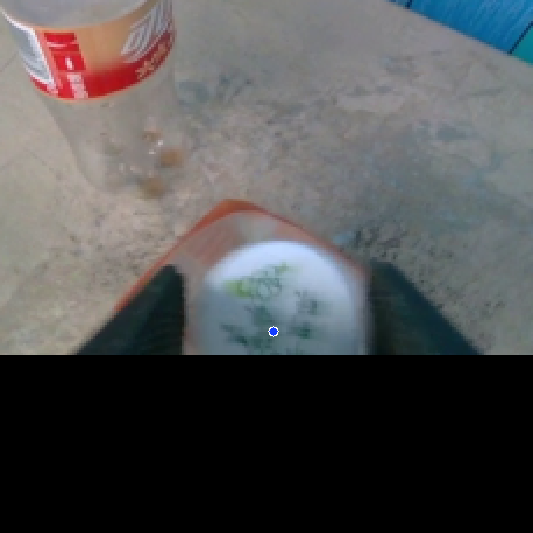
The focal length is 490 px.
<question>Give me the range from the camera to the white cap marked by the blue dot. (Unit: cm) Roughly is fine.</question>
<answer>Around 10 centimetres</answer>
